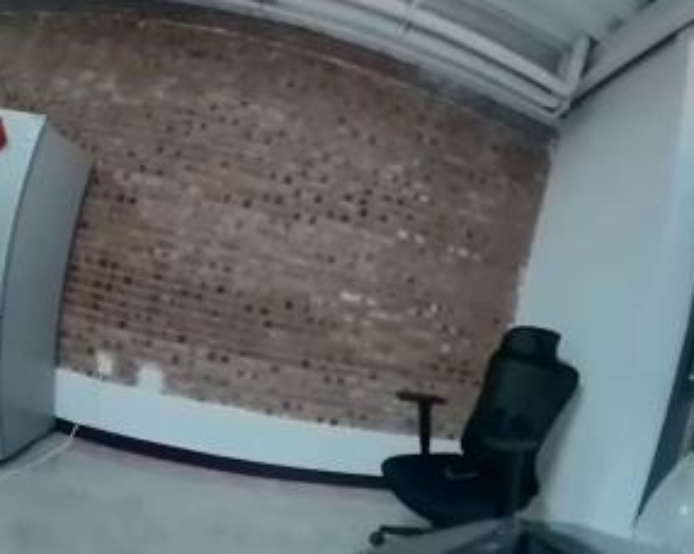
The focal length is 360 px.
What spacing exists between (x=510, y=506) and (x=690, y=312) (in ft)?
3.314

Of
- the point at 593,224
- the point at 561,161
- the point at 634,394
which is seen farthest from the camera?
the point at 561,161

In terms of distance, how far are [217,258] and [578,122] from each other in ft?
7.028

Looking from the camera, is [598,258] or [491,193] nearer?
[598,258]

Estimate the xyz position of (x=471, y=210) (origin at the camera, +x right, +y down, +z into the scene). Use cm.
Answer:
(68.7, -40.2, 204.7)

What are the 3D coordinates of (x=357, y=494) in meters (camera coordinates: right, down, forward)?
(-0.017, 1.134, 1.807)

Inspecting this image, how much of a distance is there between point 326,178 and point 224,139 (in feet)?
1.942

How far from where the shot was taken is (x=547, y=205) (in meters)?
1.956

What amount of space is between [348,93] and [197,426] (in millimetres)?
1943

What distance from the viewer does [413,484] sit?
1.189 m

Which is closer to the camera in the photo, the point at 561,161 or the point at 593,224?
the point at 593,224

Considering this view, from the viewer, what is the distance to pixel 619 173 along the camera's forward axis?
131.0 cm

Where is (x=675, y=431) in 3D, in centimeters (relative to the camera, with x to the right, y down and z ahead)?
(113.5, 54.5, 85.9)

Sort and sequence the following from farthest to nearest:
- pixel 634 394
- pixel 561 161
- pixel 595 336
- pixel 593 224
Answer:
pixel 561 161 → pixel 593 224 → pixel 595 336 → pixel 634 394

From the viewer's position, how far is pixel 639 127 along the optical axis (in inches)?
48.92

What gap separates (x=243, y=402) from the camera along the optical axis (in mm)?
2006

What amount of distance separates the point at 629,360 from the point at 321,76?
2124 millimetres

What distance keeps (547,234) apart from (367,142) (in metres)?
1.129

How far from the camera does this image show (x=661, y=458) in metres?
0.875

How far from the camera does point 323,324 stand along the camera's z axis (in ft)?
6.644

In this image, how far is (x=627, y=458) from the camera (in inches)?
35.69

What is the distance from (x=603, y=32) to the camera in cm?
151.6

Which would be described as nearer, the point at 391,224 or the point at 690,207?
the point at 690,207
